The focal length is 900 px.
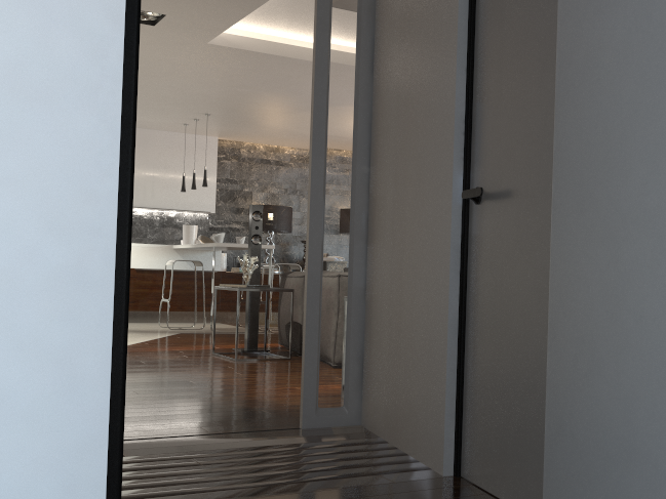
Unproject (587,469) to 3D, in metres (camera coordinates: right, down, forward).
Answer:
(0.51, 0.45, 1.77)

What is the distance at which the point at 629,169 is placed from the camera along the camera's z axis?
1.66m

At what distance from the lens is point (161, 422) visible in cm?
419

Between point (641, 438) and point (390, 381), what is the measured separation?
85.5 inches

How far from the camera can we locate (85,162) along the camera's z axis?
153 centimetres

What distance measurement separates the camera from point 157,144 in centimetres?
1236

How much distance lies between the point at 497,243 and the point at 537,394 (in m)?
0.55

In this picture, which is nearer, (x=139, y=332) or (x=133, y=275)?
(x=139, y=332)

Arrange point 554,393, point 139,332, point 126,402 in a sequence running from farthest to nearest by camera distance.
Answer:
point 139,332 > point 126,402 > point 554,393

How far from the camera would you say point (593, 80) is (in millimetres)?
1811

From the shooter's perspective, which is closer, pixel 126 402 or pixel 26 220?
pixel 26 220

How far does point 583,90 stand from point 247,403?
3.33 metres

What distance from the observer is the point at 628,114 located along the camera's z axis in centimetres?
167

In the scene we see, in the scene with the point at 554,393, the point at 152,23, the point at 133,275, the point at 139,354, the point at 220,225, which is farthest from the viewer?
the point at 220,225

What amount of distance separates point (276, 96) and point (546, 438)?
26.0 ft

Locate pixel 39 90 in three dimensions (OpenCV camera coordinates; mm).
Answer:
(-448, -247, 1510)

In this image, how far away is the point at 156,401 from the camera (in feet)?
16.0

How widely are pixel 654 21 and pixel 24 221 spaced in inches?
44.4

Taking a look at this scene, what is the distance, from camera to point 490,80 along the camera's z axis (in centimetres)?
296

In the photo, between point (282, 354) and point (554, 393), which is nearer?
point (554, 393)

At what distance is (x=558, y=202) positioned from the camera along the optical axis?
6.36 ft

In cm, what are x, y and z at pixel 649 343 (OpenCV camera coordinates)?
(57, 17, 157)

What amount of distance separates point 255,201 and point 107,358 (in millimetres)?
11754
